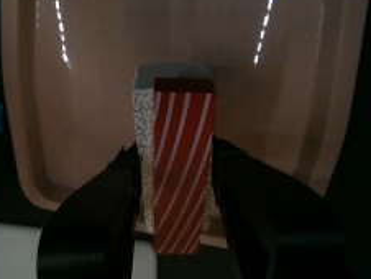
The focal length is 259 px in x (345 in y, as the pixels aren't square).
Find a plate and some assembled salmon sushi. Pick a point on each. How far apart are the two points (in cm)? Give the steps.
Plate: at (66, 59), depth ~ 17.9 cm
Assembled salmon sushi: at (183, 158), depth ~ 12.0 cm
Difference in the image plane ~ 8.9 cm
Depth difference = 17.9 - 12.0 = 5.9 cm
Straight-line distance = sqrt(difference in the image plane**2 + depth difference**2) = sqrt(8.9**2 + 5.9**2) = 10.7 cm
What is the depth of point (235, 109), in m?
0.17
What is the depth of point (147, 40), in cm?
16.7
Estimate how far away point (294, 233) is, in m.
0.07
